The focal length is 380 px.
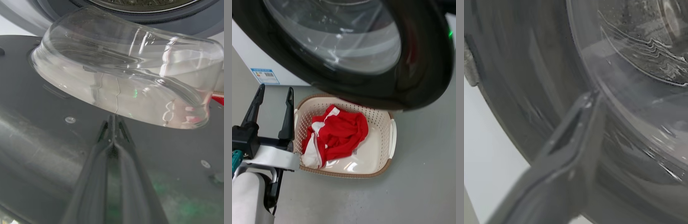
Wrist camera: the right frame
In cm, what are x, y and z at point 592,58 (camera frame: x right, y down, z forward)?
(1.6, -5.4, 38.6)

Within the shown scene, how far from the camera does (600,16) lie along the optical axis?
371mm

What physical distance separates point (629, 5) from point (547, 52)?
96mm

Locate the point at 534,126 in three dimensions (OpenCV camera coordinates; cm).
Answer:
(-3.6, 1.3, 37.6)

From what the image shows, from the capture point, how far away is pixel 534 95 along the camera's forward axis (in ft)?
1.206

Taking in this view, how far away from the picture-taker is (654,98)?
0.419 meters

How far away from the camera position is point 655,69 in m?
0.412

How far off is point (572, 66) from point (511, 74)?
2.13 inches

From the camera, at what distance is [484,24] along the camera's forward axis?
0.334 metres

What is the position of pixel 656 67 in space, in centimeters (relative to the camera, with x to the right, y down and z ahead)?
(8.7, -4.9, 41.2)

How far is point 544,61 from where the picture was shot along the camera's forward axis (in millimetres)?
356

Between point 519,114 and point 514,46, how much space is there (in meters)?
0.066

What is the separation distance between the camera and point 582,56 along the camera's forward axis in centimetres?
37.9

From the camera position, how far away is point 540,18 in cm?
33.9

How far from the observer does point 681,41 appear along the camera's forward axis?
39.7 cm
